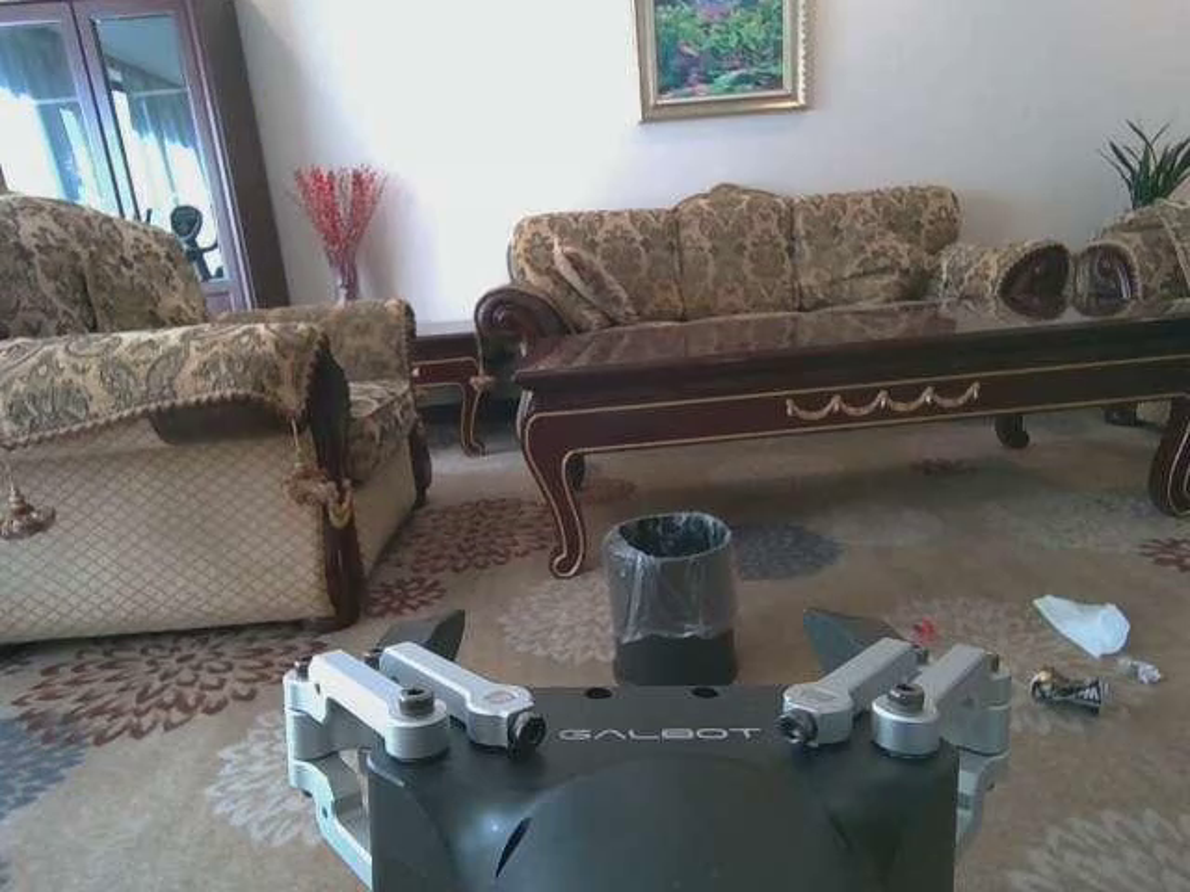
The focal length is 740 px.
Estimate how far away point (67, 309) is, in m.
1.595
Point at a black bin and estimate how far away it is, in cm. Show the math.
Position in the image: (672, 575)
Endpoints: (612, 605), (734, 596)
Size in the image = sqrt((734 - 612)**2 + (605 - 596)**2) = 122 px
Real size ~ 20.5 cm
Depth = focal length * real size / size in the image = 740 * 20.5 / 122 = 124.3 cm
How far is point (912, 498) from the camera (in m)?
2.094
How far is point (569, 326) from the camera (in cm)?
287.6
